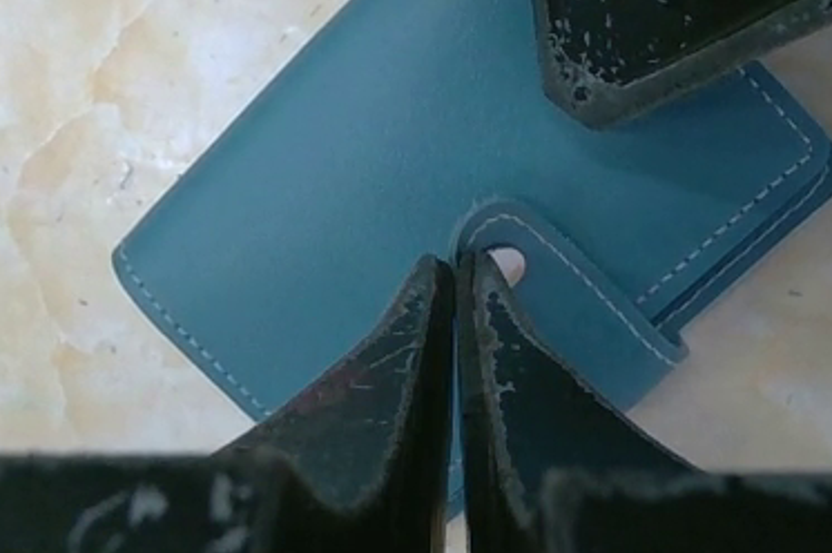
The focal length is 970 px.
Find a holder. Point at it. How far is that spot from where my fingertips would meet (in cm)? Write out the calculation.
Where the fingertips would meet: pixel (456, 278), depth: about 14.9 cm
Holder: pixel (362, 172), depth: about 16.2 cm
Forward = object depth - fingertip depth = 16.2 - 14.9 = 1.3 cm
Right of the fingertips: about -1.6 cm
Down from the fingertips: about -1.6 cm
Straight-line distance = sqrt(forward^2 + right^2 + down^2) = sqrt(1.3^2 + (-1.6)^2 + (-1.6)^2) = 2.6 cm
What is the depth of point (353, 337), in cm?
16.6
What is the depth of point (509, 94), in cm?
15.8
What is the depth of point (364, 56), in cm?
16.1
